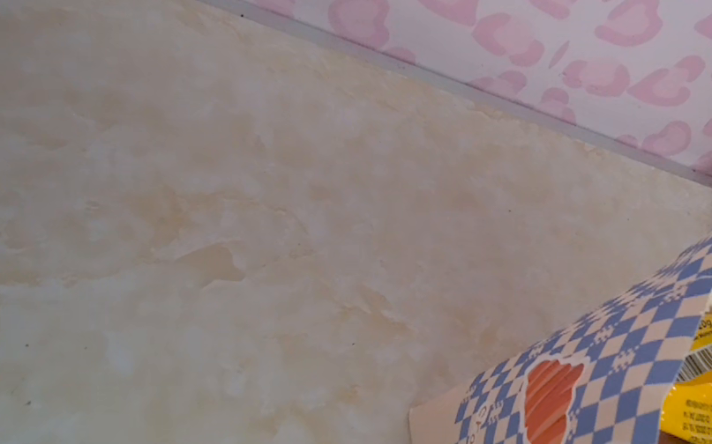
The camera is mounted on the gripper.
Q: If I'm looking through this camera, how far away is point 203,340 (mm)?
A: 425 mm, roughly.
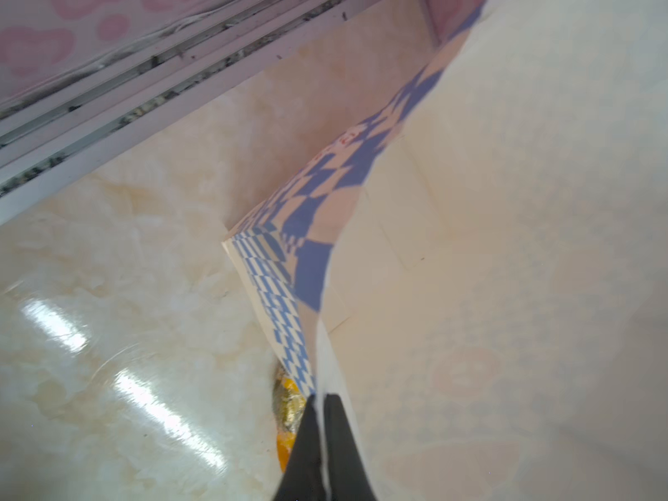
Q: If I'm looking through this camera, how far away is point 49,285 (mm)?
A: 248 mm, roughly.
